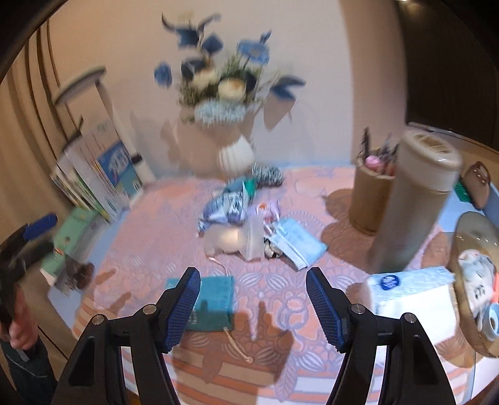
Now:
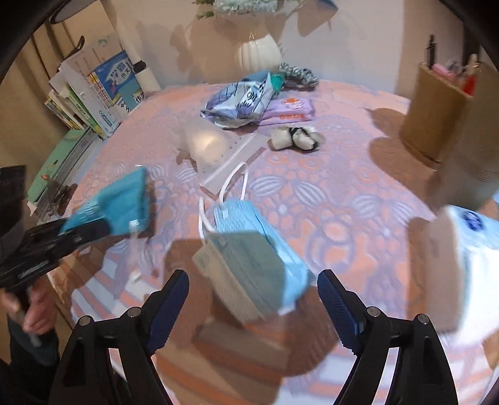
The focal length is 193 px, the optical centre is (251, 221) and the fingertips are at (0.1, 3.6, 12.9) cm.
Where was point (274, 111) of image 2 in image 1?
[252, 218]
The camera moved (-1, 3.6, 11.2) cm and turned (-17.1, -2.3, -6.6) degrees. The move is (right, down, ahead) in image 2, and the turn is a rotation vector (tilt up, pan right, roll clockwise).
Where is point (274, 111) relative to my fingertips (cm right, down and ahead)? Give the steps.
Same point in image 1: (252, 218)
Lens distortion: too large to triangulate
Depth by eye ~ 22.0 cm
Right of the camera ~ 3.0 cm
Down from the camera ~ -14.1 cm
From the fingertips = (right, down, depth) - fingertips = (3.0, -14.1, 22.0) - (0.1, 3.6, 12.9) = (2.9, -17.7, 9.1) cm
Would closing now pinch that exact spot? no
